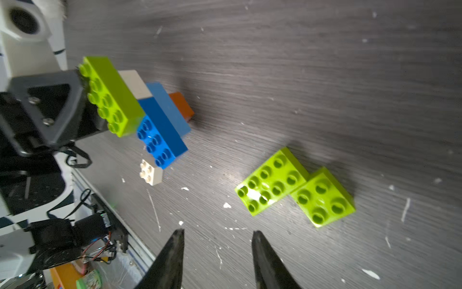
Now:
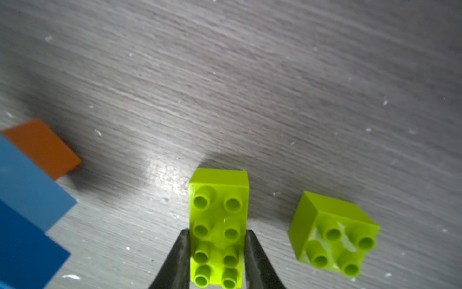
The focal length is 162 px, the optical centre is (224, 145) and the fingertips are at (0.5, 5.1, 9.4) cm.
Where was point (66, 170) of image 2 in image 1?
[189, 116]
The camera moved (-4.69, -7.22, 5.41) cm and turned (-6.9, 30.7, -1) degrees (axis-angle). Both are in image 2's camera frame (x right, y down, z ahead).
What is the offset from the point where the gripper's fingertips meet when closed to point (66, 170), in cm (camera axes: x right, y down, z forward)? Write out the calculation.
Same point in image 1: (189, 116)
Lens distortion: small, but non-square pixels can throw off triangulation
Depth by eye ≈ 9.8 cm
Right of the camera = (x − centre x) × depth / focal length = (66 − 224) × 9.8 / 162 = -9.6 cm
Down from the camera = (y − centre y) × depth / focal length = (170 − 145) × 9.8 / 162 = 1.5 cm
From the fingertips = (right, down, depth) − fingertips = (-9.6, 1.5, 9.8) − (0.5, 5.1, 9.4) = (-10.1, -3.6, 0.4) cm
Between the fingers? no
